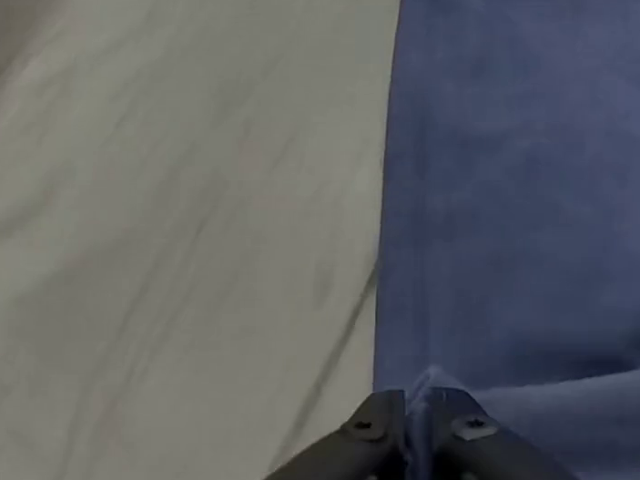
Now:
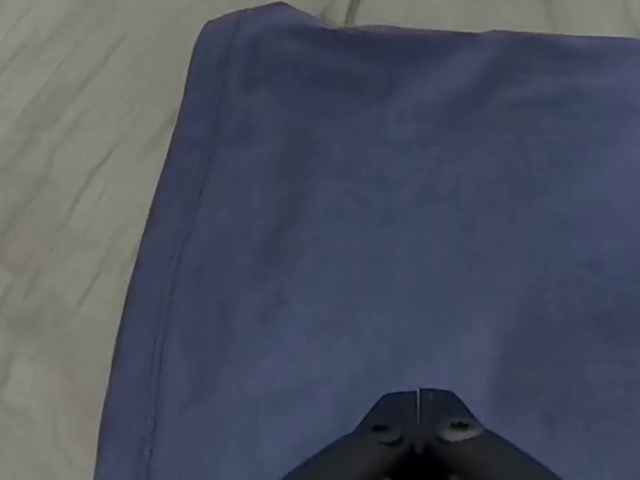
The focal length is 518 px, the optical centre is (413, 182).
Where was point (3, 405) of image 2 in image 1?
[219, 320]
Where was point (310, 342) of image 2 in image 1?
[498, 253]
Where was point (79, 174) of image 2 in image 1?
[280, 137]
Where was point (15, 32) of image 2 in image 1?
[187, 29]
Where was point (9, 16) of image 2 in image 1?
[176, 17]
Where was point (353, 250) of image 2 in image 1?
[521, 188]
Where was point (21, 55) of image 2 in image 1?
[198, 47]
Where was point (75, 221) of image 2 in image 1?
[282, 172]
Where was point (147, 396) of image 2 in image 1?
[365, 300]
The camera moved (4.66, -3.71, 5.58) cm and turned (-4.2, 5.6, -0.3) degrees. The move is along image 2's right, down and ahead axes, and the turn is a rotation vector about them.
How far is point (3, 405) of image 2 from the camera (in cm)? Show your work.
In image 1: (219, 320)
Lens distortion: too large to triangulate
Depth by eye ≈ 13.2 cm
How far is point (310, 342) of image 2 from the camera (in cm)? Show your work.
In image 1: (498, 253)
Lens distortion: too large to triangulate
Depth by eye ≈ 15.7 cm
